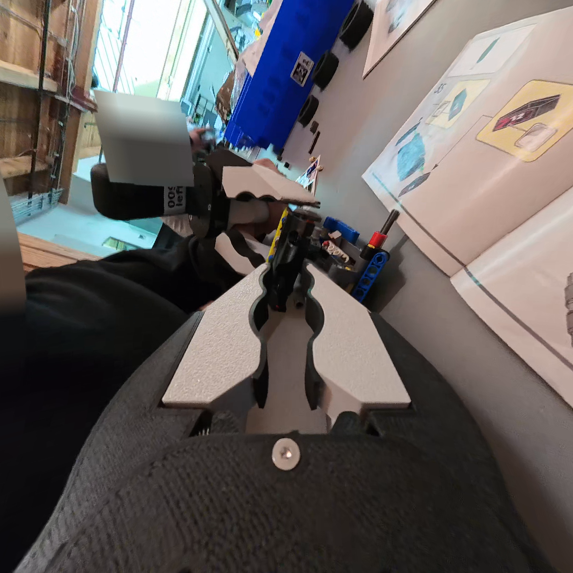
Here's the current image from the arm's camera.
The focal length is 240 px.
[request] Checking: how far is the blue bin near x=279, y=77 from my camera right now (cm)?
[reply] 43 centimetres
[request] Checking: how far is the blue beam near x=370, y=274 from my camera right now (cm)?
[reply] 15 centimetres
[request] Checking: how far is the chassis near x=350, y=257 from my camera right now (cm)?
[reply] 16 centimetres
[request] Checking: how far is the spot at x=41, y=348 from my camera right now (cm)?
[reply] 26 centimetres
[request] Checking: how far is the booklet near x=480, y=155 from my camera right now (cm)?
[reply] 11 centimetres
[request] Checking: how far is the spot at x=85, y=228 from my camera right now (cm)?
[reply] 420 centimetres
